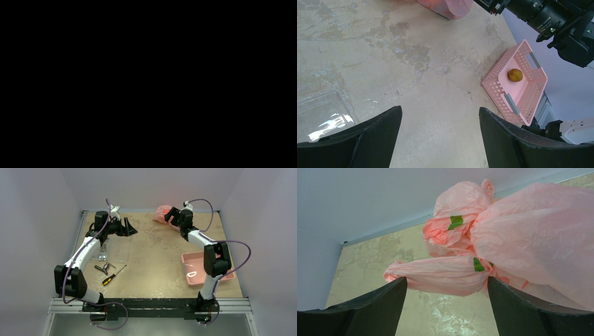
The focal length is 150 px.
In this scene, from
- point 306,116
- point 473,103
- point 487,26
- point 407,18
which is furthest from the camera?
point 487,26

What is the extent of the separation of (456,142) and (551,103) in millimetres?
633

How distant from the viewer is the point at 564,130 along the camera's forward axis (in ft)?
1.58

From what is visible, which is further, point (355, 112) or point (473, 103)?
point (473, 103)

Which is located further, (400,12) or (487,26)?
(487,26)

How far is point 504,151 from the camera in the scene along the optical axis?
0.277 ft

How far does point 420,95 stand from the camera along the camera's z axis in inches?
15.20

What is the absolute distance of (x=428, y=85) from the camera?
1.338 feet

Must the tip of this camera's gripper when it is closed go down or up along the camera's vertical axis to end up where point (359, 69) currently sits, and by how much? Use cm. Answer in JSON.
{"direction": "up", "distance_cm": 5.7}

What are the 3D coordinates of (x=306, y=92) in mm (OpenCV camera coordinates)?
(-250, 13, 264)

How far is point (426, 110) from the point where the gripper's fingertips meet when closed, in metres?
0.25

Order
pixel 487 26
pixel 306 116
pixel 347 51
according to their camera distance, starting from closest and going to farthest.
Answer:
pixel 306 116
pixel 347 51
pixel 487 26

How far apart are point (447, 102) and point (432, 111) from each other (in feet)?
0.18

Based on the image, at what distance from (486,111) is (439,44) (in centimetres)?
36.8

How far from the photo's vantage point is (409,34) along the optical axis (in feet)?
1.33

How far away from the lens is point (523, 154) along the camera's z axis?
65 millimetres

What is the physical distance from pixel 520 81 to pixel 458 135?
41.4cm

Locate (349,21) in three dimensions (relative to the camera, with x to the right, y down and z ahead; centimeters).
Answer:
(-21.6, -14.0, 32.8)

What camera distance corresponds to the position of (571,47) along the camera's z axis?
27.6 centimetres

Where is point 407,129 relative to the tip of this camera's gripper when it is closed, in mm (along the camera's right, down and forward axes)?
(-86, 79, 202)

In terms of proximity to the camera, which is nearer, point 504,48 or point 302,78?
point 302,78

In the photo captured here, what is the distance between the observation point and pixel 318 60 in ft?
0.93

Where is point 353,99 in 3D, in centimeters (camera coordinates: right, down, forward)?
(-19.1, 2.7, 30.1)

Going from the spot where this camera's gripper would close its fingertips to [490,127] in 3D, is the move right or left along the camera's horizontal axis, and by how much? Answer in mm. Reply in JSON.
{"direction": "right", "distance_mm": 40}

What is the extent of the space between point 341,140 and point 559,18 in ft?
1.15

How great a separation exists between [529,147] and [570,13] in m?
0.31

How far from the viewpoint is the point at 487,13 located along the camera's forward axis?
0.65 metres
